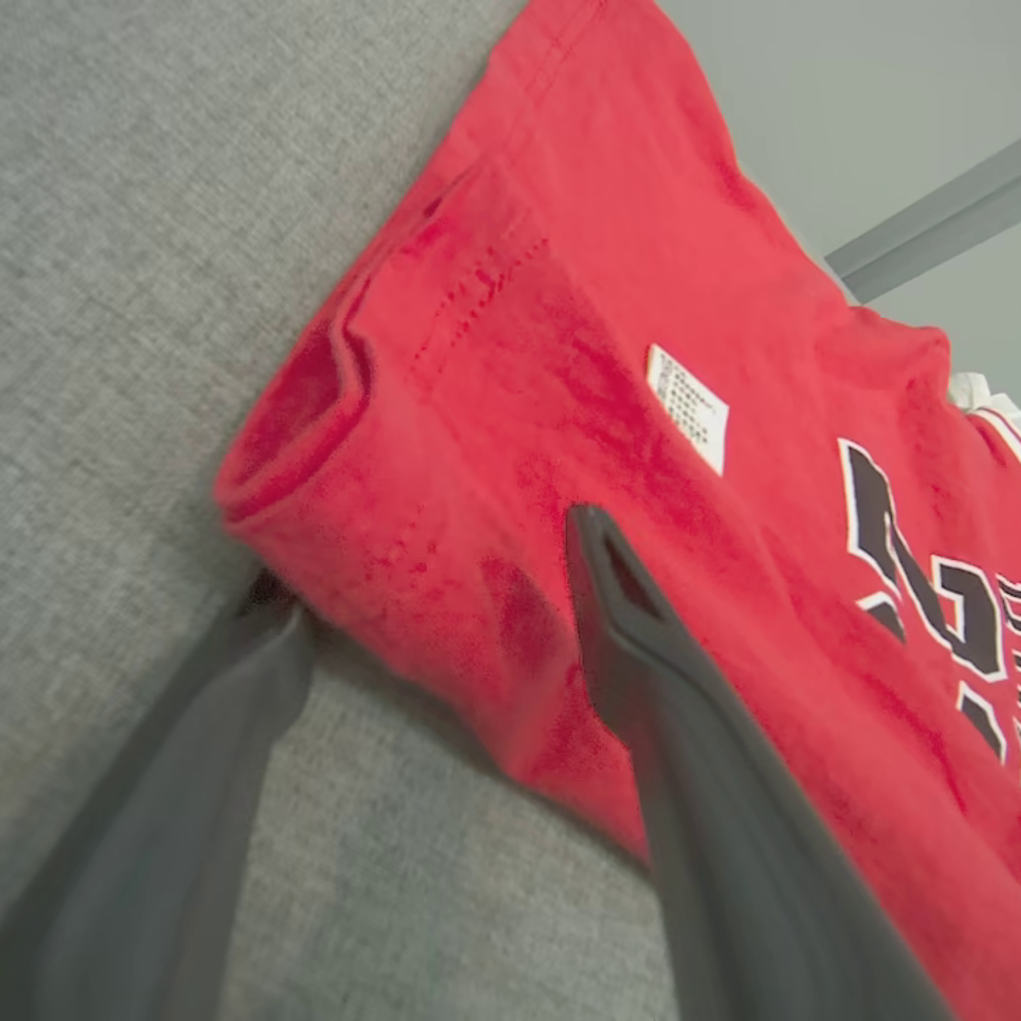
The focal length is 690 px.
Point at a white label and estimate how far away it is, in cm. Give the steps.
Pixel: (694, 406)
Edges: (649, 352), (724, 442)
Span in pixels = sqrt((724 - 649)^2 + (442 - 352)^2) = 117 px
Physical span ≈ 2.8 cm
Depth = focal length * physical span / span in pixels = 690 * 2.8 / 117 = 16.5 cm
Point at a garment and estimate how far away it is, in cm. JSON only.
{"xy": [587, 342], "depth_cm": 13.5}
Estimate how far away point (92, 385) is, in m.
0.088
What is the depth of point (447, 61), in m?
0.164
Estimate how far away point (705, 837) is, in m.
0.062
